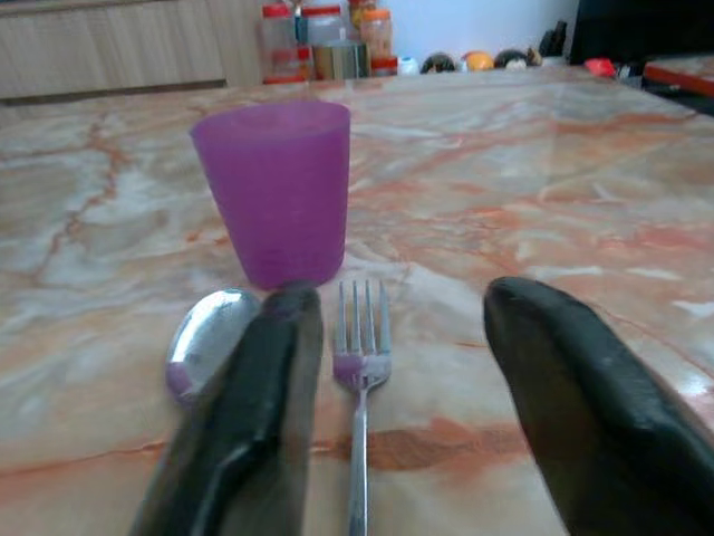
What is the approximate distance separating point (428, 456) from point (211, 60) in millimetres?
939

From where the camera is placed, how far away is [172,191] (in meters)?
0.367

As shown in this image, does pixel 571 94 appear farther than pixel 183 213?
Yes

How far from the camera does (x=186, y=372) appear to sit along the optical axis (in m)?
0.165

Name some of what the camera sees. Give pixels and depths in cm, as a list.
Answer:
- fork (359, 369): 17.5 cm

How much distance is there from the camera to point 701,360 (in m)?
0.166

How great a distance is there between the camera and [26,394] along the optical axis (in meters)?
0.181

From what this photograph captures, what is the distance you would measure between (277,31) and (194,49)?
0.934ft

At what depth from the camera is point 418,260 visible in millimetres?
244

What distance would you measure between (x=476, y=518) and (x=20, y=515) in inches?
5.43

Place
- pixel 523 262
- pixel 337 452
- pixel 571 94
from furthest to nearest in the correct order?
1. pixel 571 94
2. pixel 523 262
3. pixel 337 452

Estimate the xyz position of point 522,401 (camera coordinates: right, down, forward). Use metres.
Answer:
(0.033, 0.027, 0.087)

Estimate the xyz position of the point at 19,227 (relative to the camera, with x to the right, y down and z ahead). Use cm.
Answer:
(-24.6, -2.5, 33.0)

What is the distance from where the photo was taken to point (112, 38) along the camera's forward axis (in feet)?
2.908

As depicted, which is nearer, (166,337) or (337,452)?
(337,452)

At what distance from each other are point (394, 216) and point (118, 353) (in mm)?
177

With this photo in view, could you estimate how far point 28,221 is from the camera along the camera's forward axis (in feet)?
1.111

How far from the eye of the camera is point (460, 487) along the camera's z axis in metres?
0.132
